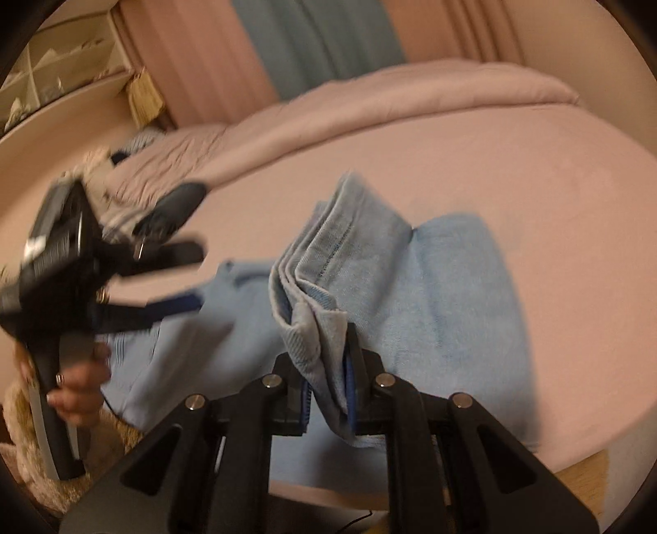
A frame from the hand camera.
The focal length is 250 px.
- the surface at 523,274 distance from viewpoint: 15.2 centimeters
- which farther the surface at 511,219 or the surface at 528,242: The surface at 511,219
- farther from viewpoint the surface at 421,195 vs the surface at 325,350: The surface at 421,195
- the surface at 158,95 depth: 107.0 centimeters
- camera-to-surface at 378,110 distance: 52.6 centimeters
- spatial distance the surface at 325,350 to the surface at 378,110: 61.9 centimeters
